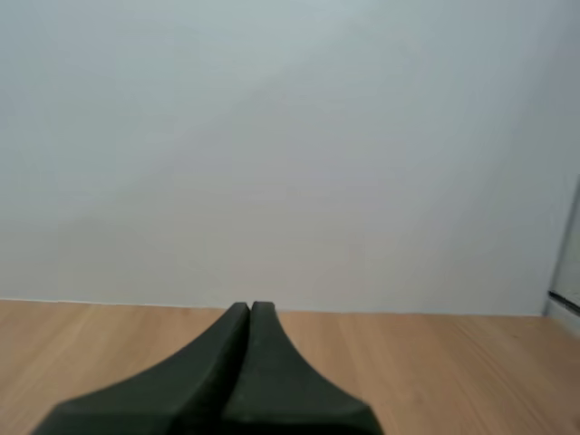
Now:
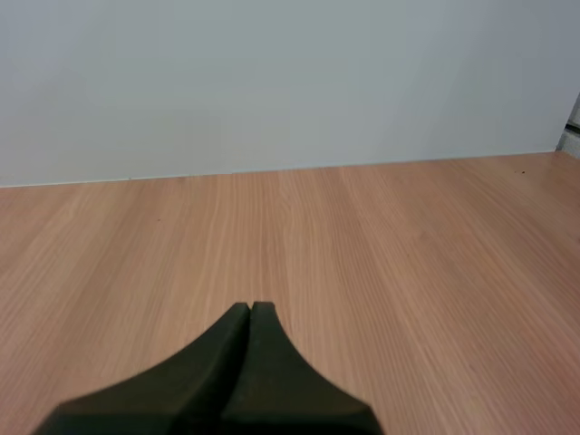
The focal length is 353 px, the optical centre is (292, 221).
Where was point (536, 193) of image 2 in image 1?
[527, 360]
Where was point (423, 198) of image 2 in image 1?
[417, 354]
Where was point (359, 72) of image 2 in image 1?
[360, 231]
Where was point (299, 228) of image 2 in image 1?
hidden
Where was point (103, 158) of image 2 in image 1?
[118, 281]
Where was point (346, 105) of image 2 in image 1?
[348, 258]
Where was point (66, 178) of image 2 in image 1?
[77, 295]
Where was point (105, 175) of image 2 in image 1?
[115, 297]
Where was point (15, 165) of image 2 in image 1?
[34, 279]
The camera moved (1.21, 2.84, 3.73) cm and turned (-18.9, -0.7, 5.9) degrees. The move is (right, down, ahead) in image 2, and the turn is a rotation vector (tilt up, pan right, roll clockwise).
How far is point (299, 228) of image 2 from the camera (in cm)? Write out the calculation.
Match in image 1: hidden, so can't triangulate
Estimated depth ≈ 37.5 cm
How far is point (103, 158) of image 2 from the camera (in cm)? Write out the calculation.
Match in image 1: (118, 281)
Lens distortion: small
Without the rotation = (118, 281) rotated by (18.9, 0.7, -5.9) degrees = (126, 181)
Disparity in x = 126 − 103 = 23 px
Pixels from centre = 126 − 292 = -166 px
Depth = (focal length × move right − pixels from centre × move ahead) ÷ disparity = (353 × 1.21 − (-166) × 3.73) ÷ 23 = (427.13 − (-619.18)) ÷ 23 = 1046.31 ÷ 23 = 45.5 cm
